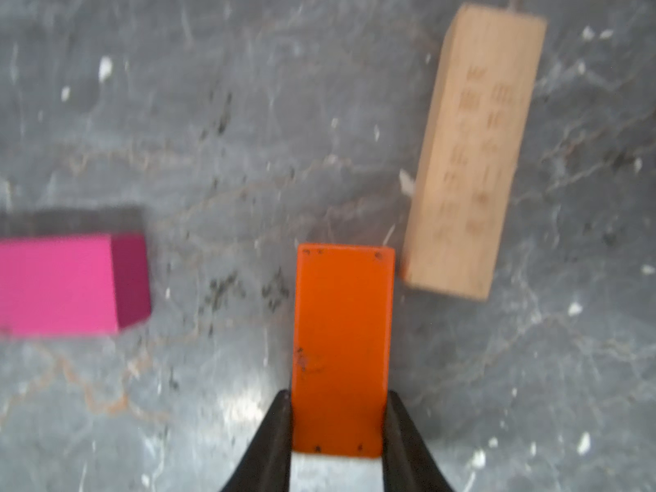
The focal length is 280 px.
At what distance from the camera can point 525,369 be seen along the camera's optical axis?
0.09 metres

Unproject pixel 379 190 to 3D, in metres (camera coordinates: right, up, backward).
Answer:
(0.017, 0.017, -0.092)

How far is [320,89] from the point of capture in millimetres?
91

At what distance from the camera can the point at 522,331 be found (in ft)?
0.30

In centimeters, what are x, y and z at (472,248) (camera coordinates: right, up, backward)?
(4.1, -0.1, -7.7)

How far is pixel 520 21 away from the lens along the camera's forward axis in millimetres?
73

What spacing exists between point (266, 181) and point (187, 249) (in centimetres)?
3.5

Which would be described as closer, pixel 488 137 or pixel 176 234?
pixel 488 137

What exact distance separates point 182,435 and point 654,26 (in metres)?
0.20

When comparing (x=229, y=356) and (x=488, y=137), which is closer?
(x=488, y=137)

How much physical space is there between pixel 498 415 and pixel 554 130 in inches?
3.63

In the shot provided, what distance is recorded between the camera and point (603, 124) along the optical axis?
86 millimetres

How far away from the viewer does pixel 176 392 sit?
0.10 m

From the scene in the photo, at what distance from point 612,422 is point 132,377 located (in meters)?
0.17

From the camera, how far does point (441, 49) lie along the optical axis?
88mm

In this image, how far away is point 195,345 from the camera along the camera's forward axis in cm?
9.9

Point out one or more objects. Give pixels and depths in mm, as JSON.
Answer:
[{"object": "orange block", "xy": [342, 340], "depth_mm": 80}, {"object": "tan block", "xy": [475, 149], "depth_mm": 76}]
